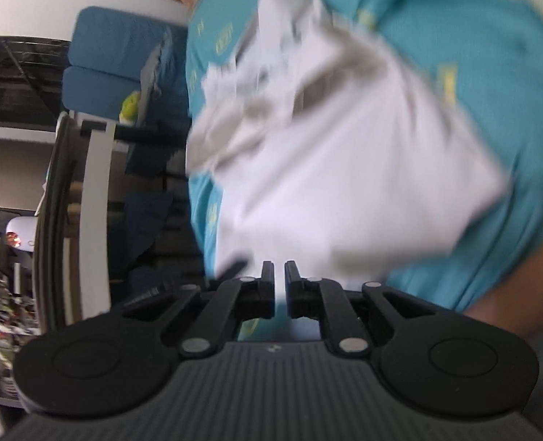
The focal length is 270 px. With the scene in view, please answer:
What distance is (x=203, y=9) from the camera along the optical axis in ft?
2.10

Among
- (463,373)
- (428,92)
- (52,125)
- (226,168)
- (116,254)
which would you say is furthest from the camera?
(52,125)

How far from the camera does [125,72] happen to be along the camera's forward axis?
3.832ft

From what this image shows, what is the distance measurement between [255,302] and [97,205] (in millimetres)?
786

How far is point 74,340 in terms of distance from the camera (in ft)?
0.16

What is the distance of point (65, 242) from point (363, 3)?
0.87m

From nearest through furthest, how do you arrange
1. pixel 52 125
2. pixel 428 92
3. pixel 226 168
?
pixel 428 92, pixel 226 168, pixel 52 125

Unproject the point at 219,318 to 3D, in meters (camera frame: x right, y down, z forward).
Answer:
(-0.014, 0.027, 0.071)

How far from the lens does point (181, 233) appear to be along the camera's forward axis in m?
1.70

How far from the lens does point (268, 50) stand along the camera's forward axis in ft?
0.90

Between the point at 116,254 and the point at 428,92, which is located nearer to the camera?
the point at 428,92

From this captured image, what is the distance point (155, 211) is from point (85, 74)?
2.935 ft

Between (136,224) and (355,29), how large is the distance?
1256 mm

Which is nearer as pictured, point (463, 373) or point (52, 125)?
point (463, 373)

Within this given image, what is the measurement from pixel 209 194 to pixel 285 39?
1.004ft

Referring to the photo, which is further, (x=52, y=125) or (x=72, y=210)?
(x=52, y=125)

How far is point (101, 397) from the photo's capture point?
0.04 metres

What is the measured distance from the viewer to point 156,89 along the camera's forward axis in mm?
974

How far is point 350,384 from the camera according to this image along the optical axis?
45 mm

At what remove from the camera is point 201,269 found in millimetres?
1383

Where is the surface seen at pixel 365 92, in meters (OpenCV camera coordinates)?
(0.079, -0.106, 0.199)

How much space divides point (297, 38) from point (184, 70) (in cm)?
93.2

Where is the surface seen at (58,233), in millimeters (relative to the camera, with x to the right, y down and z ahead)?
(-628, 48, 620)
